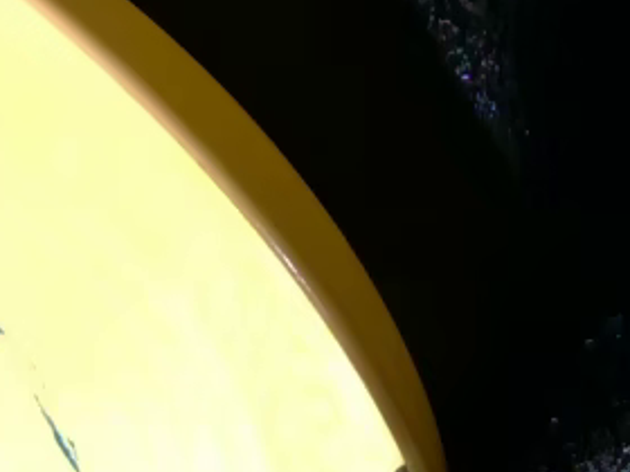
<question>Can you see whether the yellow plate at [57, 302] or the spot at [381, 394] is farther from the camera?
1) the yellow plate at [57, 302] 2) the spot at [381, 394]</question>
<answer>1</answer>
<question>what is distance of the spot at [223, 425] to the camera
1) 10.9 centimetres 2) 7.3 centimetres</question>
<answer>1</answer>
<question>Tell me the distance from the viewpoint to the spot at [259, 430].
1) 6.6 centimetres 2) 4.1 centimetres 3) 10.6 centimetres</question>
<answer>3</answer>
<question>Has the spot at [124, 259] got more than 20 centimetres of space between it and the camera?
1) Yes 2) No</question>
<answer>2</answer>
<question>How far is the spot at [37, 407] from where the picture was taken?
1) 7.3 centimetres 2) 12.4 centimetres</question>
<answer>2</answer>
